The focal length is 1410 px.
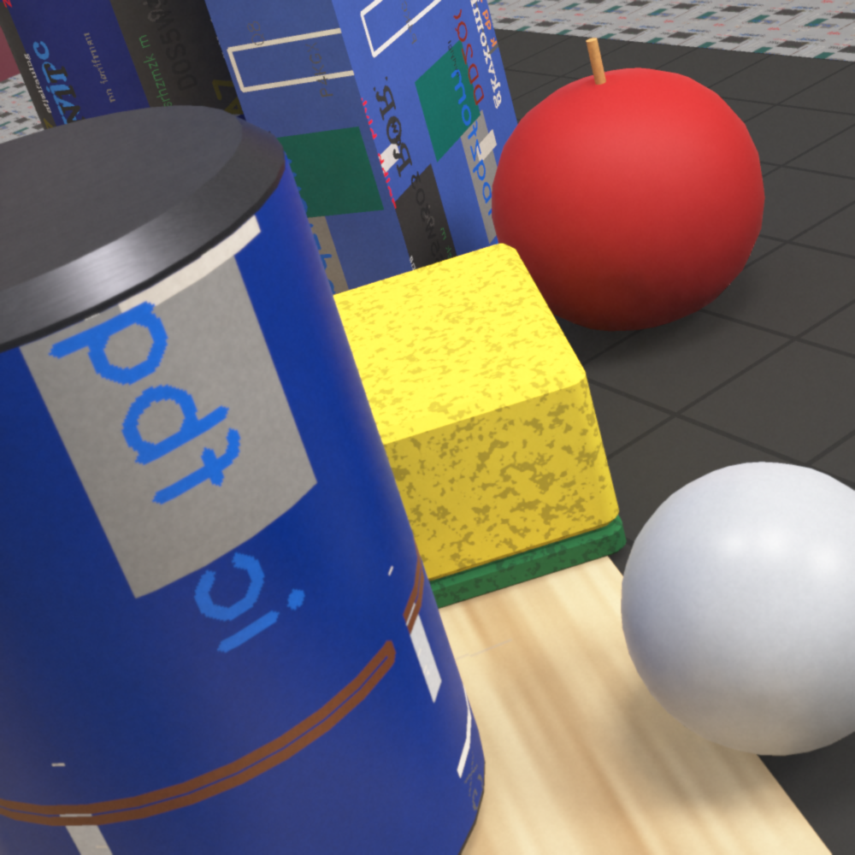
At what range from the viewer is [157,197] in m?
0.161

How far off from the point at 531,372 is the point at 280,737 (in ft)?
0.318

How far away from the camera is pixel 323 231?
0.359 meters

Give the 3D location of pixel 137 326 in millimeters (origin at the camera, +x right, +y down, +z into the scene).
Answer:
(-31, -11, 151)

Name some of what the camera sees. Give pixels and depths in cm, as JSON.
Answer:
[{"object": "ball", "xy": [749, 608], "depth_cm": 18.9}]

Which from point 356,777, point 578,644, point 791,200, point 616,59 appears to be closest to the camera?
point 356,777

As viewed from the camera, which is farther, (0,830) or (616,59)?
(616,59)

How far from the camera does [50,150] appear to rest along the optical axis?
19.3 centimetres

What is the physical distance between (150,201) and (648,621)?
9.1 cm

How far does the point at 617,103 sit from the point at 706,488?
5.43 inches

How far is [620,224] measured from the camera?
1.015 feet

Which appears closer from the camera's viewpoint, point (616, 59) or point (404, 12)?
point (404, 12)

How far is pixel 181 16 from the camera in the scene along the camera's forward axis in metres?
0.377

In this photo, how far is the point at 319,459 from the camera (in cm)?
17.4

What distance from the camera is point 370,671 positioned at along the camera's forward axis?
18.6 centimetres

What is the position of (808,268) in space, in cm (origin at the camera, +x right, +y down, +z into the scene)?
(9.4, -4.0, 35.0)

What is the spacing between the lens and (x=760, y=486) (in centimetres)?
19.9

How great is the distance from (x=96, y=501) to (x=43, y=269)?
0.085 ft
